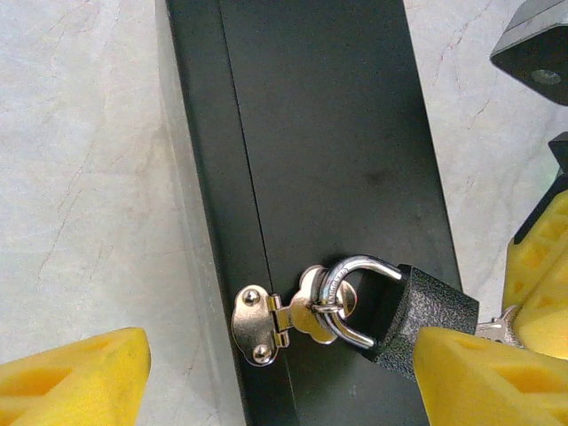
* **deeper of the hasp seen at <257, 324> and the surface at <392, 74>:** surface at <392, 74>
